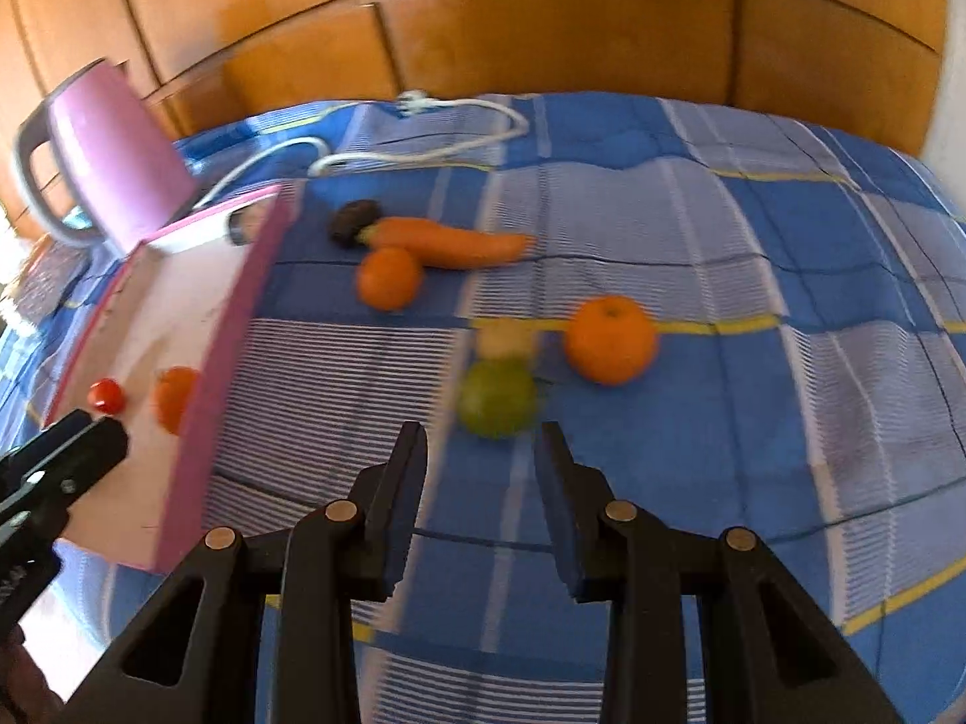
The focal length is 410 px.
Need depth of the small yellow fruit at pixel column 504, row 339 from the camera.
18.1 centimetres
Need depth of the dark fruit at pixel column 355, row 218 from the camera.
26.4 centimetres
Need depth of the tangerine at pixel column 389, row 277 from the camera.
21.5 centimetres
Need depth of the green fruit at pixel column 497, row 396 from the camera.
15.3 centimetres
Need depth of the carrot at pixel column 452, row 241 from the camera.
23.2 centimetres
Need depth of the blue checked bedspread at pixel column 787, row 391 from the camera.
15.0 centimetres
